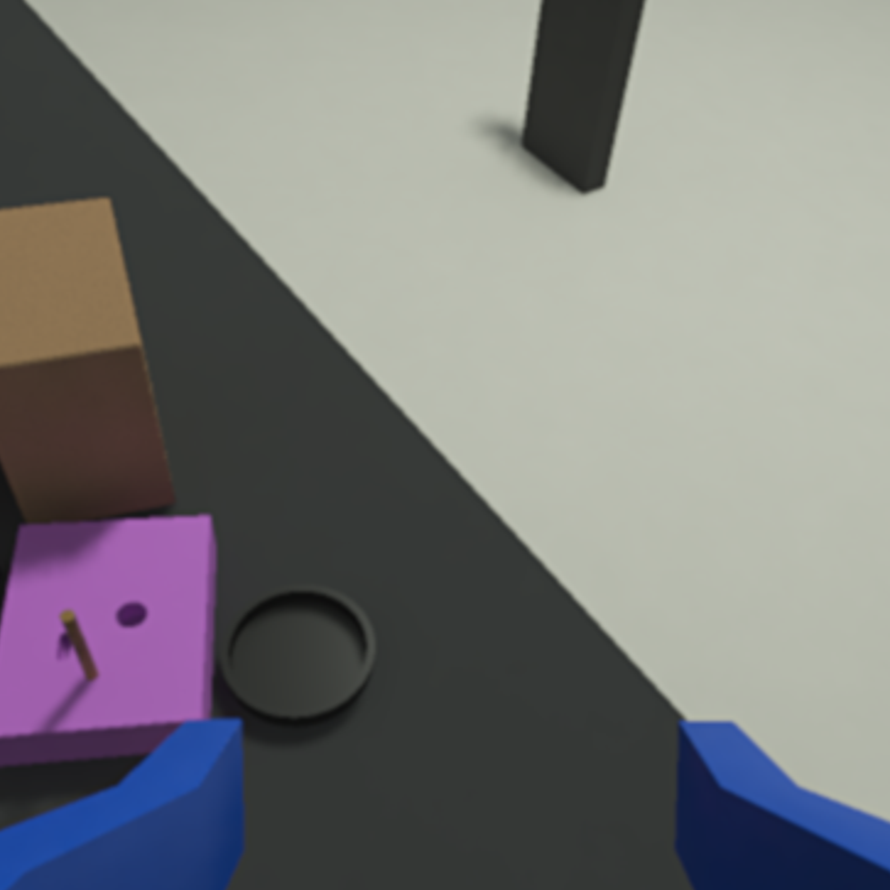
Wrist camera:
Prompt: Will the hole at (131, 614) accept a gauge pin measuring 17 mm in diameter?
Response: no

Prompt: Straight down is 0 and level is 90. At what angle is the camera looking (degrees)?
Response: 43°

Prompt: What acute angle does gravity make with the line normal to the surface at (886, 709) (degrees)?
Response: 0°

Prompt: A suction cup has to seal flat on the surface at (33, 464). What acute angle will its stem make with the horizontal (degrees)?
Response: 0°

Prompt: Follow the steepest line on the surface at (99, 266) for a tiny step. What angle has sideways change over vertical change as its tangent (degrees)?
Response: 90°

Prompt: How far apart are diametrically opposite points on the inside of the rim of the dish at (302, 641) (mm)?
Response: 48 mm

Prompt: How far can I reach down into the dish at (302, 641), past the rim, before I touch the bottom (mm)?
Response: 7 mm

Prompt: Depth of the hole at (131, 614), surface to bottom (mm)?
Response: 9 mm

